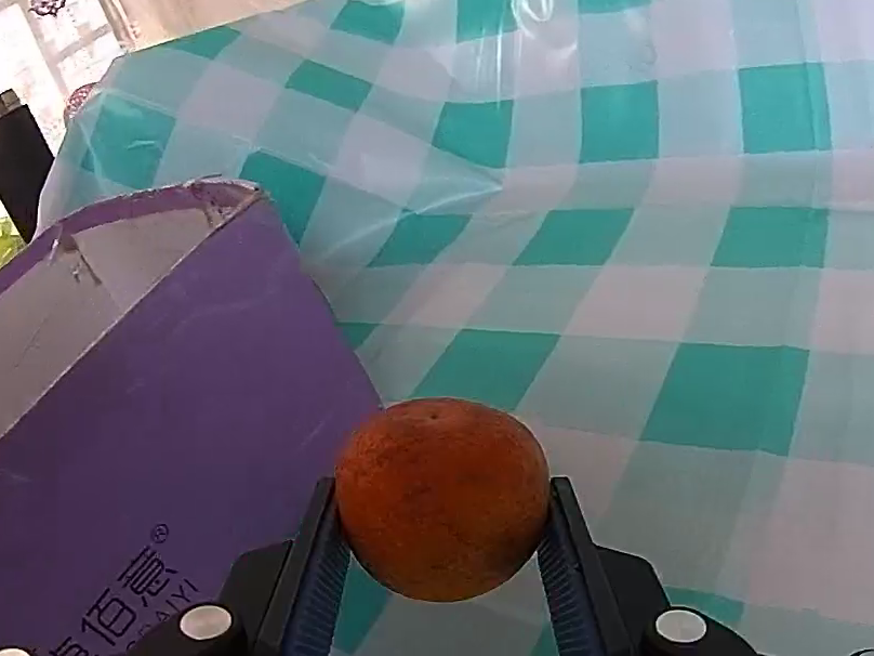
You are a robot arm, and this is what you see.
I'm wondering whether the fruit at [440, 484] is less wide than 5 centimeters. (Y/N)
Y
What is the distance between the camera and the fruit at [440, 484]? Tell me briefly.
Around 10.3 centimeters.
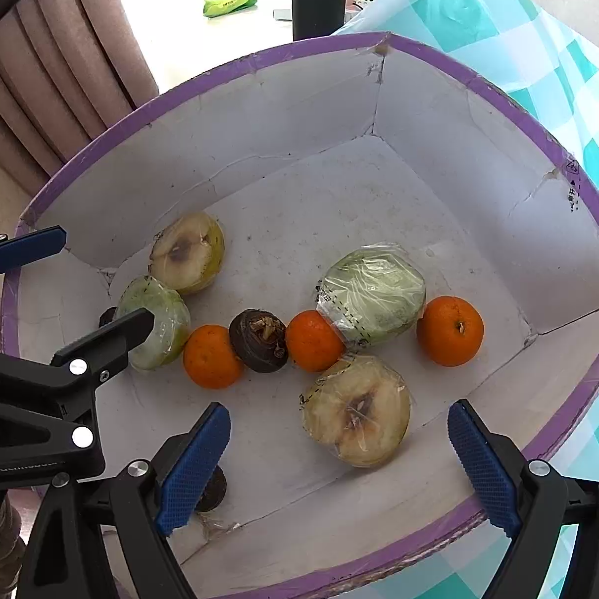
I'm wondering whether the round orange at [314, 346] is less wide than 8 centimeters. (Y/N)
Y
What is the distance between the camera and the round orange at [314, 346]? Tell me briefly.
Around 17.4 centimeters.
